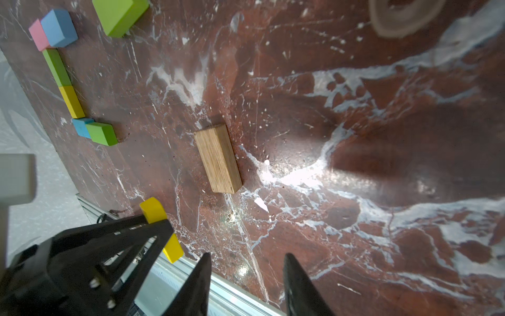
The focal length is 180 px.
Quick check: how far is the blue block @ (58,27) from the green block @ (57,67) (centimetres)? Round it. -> about 9 centimetres
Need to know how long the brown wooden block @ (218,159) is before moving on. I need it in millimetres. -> about 61 millimetres
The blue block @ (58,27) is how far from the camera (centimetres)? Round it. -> about 22 centimetres
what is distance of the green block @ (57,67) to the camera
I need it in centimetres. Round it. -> about 29 centimetres
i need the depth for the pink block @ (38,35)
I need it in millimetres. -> about 264 millimetres
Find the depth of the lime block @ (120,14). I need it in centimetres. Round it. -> about 16 centimetres
